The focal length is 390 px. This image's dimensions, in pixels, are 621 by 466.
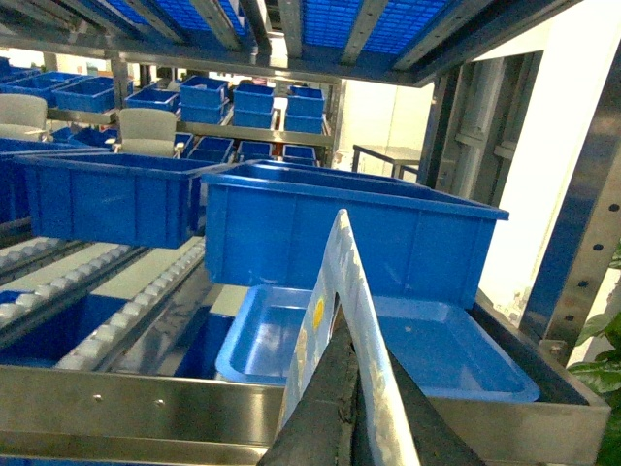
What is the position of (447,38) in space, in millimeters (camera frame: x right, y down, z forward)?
(287, -454, 863)

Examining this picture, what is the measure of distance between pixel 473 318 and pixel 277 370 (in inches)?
14.15

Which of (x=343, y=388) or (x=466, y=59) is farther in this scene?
(x=466, y=59)

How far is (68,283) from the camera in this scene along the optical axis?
626mm

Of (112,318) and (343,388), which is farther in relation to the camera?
(112,318)

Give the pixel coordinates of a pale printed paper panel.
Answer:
(334, 277)

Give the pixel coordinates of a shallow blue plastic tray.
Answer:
(438, 345)

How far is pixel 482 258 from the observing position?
1.961ft

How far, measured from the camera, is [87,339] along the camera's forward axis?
0.482 metres

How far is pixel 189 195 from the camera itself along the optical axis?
2.719ft

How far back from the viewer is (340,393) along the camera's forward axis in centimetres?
6.9

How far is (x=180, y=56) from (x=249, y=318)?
0.874m

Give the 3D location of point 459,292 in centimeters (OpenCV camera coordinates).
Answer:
(22.2, 8.1, 61.3)

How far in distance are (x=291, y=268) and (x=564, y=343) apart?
383 mm

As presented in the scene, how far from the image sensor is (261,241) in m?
0.567

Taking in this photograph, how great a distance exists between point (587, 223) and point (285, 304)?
40.6 centimetres

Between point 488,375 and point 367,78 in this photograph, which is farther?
point 367,78

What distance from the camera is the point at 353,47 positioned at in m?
0.912

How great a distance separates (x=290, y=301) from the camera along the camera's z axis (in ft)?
1.925
